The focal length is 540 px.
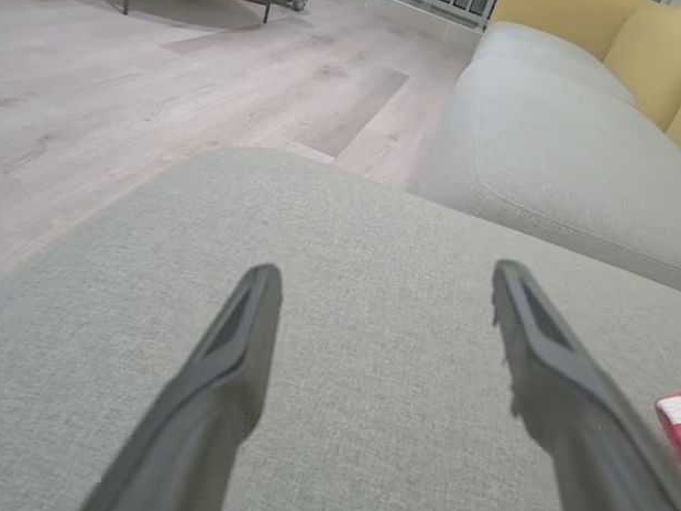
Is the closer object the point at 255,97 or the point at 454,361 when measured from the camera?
the point at 454,361

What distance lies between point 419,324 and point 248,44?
201.7cm

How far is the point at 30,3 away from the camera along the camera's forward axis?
5.819 ft

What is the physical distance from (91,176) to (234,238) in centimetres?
81.1

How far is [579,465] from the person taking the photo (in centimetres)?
6.8

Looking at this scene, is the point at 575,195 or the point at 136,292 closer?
the point at 136,292

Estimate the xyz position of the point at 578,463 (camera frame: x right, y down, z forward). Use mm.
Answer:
(31, 27, 69)

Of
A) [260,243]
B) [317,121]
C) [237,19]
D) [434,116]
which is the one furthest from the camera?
[237,19]

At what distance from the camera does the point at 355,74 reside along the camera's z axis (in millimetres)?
2225

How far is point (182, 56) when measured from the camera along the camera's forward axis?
177.1cm

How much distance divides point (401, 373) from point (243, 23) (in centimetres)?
236.1

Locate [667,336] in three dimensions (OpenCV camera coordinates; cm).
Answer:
(25.4, 6.3, 39.9)

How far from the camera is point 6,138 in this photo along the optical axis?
3.589ft

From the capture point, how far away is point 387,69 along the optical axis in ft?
8.062

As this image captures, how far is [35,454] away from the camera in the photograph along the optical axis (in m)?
0.225

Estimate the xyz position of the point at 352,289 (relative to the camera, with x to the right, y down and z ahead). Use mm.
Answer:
(9, 21, 351)

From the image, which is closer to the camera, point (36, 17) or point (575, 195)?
point (575, 195)

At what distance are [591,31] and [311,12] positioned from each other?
151.8cm

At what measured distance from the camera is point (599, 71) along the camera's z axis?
2.022 meters

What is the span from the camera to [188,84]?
62.79 inches

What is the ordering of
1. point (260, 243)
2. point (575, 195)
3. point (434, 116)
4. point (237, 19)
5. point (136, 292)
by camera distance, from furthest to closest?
point (237, 19), point (434, 116), point (575, 195), point (260, 243), point (136, 292)

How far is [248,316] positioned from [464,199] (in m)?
0.651

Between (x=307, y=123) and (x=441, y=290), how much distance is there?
131.1 centimetres
